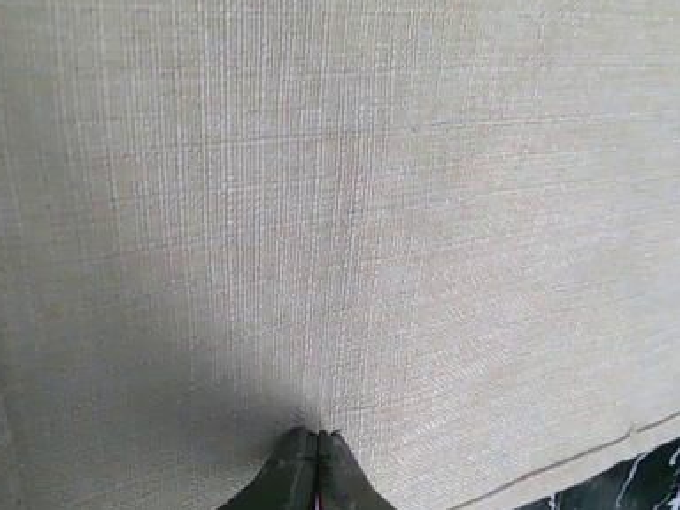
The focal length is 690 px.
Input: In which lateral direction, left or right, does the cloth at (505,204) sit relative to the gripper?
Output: right
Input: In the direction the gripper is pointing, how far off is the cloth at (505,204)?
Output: ~4.3 cm
